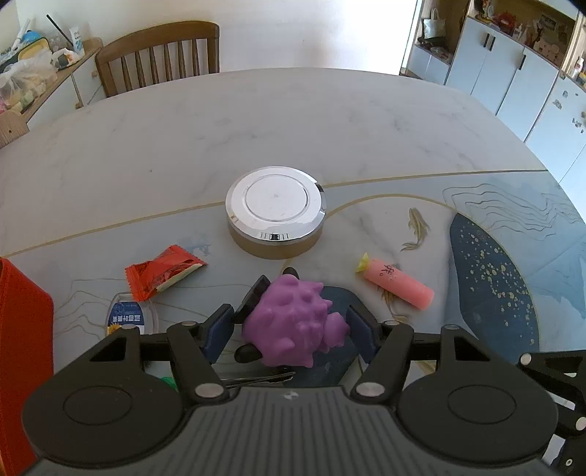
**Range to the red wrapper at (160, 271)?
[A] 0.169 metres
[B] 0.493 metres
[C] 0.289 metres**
A

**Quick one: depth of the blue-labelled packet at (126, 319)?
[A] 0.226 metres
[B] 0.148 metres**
B

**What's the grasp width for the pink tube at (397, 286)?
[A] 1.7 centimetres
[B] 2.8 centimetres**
A

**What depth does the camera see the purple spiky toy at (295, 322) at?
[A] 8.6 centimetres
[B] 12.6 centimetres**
B

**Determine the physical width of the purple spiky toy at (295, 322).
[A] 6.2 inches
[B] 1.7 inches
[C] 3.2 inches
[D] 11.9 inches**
B

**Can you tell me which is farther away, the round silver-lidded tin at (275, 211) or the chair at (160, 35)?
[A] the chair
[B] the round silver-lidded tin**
A

